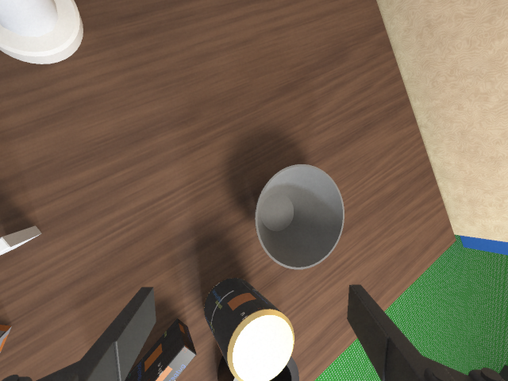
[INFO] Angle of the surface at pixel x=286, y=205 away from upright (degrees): 90
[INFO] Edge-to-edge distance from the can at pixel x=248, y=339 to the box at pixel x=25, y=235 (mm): 199
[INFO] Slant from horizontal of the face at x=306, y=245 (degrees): 62
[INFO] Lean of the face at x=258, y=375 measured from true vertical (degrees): 90
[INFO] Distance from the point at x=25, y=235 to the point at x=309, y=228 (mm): 322
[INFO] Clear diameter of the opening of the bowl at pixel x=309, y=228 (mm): 125
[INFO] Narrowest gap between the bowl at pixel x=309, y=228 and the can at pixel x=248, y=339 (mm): 41
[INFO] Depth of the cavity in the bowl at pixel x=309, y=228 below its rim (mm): 67
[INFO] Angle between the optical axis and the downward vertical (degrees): 23
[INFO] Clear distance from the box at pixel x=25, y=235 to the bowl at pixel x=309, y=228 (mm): 216
